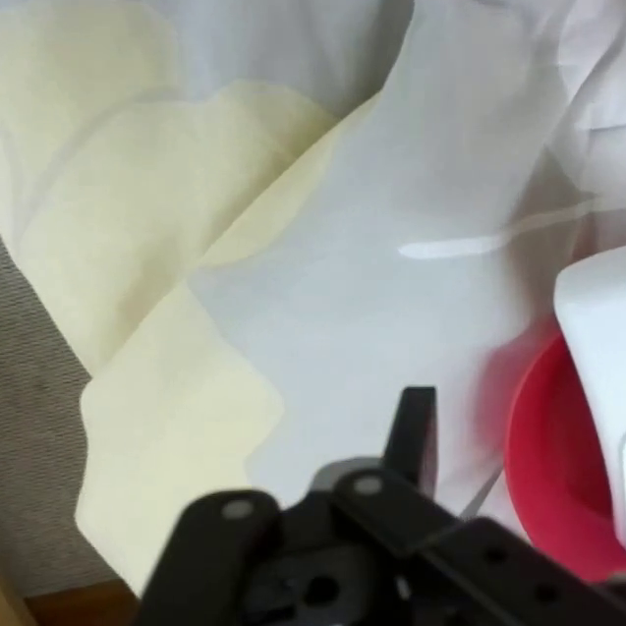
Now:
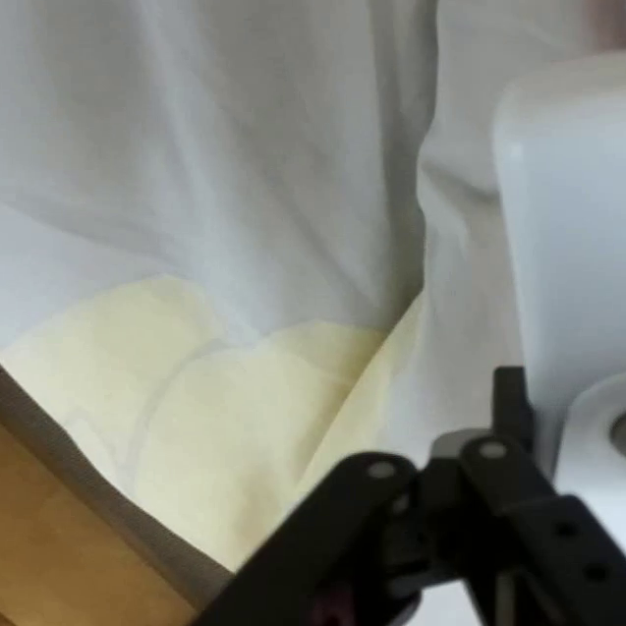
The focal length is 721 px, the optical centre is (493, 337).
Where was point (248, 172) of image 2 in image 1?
out of view
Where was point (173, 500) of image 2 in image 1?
[63, 259]
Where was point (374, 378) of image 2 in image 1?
[321, 143]
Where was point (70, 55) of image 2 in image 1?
out of view
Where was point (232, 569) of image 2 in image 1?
[100, 357]
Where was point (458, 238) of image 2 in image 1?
[442, 13]
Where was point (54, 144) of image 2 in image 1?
out of view
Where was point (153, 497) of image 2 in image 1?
[42, 252]
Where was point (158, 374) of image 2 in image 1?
[98, 106]
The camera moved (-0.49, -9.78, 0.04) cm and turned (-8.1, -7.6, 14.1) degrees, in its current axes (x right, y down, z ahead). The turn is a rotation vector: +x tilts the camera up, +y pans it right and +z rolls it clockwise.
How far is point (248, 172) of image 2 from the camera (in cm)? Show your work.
Match in image 1: out of view, so can't triangulate
Estimated depth ≈ 21.2 cm
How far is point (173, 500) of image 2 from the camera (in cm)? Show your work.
Match in image 1: (63, 259)
Lens distortion: small
With the camera's turn undone = (63, 259) rotated by (8.1, 7.6, -14.1) degrees = (160, 255)
Shift in y = 255 - 500 = -245 px
Pixels from centre = 255 - 337 = -82 px
Depth = (focal length · move down - pixels from centre · move ahead) / shift = (721 · (-9.78) - (-82) · 0.04) / (-245) = (-7051.38 - (-3.28)) / (-245) = -7048.1 / (-245) = 28.8 cm
